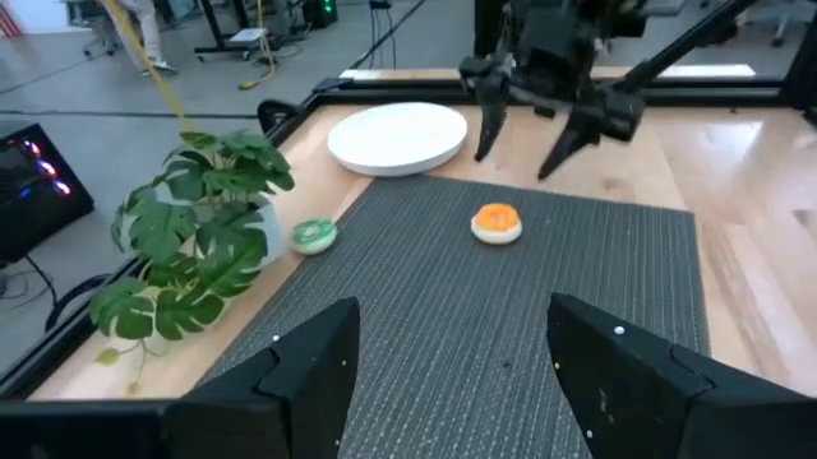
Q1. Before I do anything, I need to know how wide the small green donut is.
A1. 4.7 centimeters

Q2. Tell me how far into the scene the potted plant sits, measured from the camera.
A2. 33.0 centimeters

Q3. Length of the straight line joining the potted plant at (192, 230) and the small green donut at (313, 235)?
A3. 12.4 centimeters

